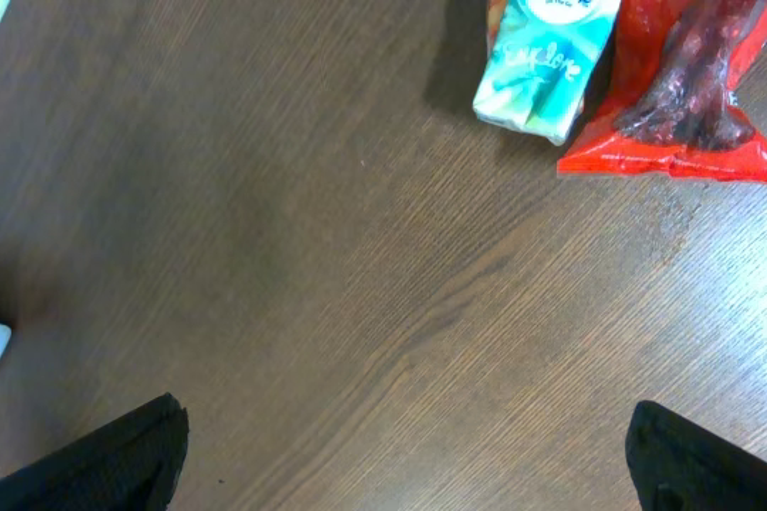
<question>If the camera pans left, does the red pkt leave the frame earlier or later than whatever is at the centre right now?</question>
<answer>Earlier.</answer>
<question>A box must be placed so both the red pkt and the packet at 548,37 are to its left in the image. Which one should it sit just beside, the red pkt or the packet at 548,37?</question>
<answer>The red pkt.</answer>
